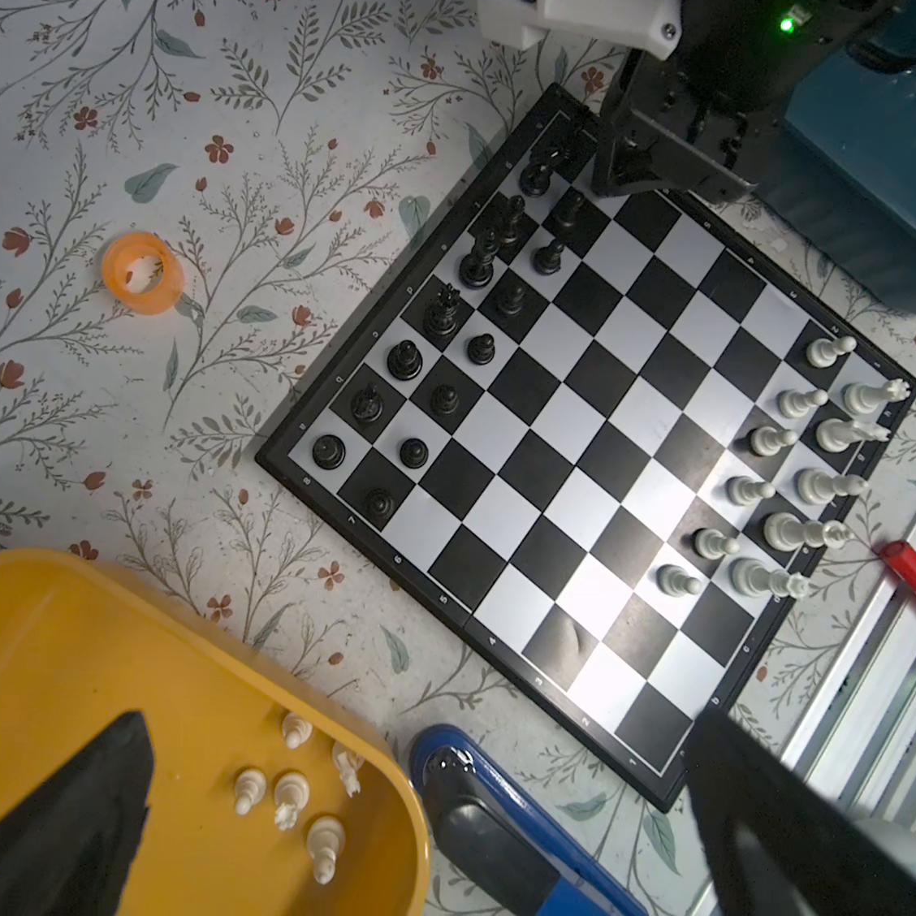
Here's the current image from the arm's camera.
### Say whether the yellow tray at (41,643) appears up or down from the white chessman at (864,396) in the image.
down

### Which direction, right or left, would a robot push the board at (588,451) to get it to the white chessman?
right

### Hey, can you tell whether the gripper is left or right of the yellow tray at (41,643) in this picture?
right

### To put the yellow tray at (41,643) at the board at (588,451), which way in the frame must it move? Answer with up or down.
up

